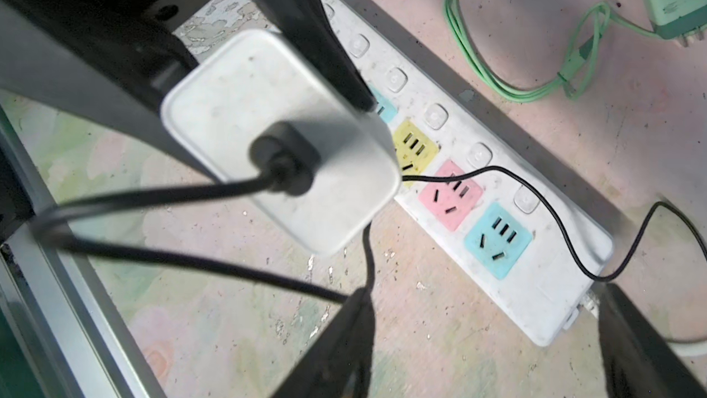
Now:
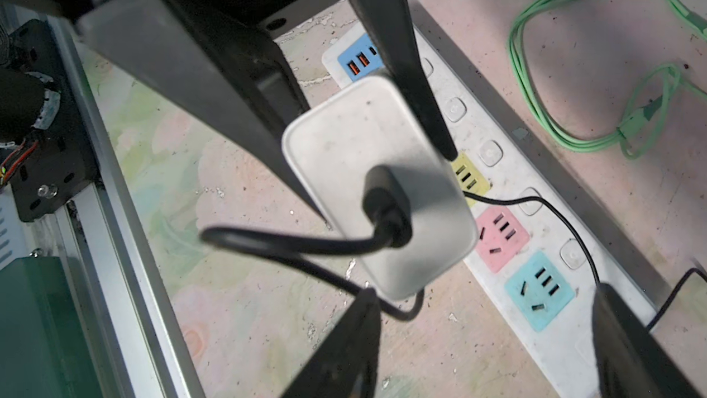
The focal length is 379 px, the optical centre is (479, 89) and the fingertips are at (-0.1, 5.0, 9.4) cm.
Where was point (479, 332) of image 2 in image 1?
[448, 295]
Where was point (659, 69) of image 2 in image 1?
[592, 10]
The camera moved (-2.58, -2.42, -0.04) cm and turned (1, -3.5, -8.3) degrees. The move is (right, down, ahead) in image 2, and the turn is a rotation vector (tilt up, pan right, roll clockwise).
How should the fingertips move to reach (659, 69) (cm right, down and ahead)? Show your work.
Match in image 1: (592, 10)
Lens distortion: small, but non-square pixels can throw off triangulation
Estimated depth ≈ 29.5 cm
Right of the camera = (x - centre x) * depth / focal length = (659 - 479) * 29.5 / 379 = 14.0 cm
Down from the camera = (y - centre y) * depth / focal length = (69 - 89) * 29.5 / 379 = -1.6 cm
From the fingertips = (right, down, depth) - fingertips = (14.0, -1.6, 29.5) - (-0.1, 5.0, 9.4) = (14.1, -6.6, 20.1) cm
Between the fingers? no
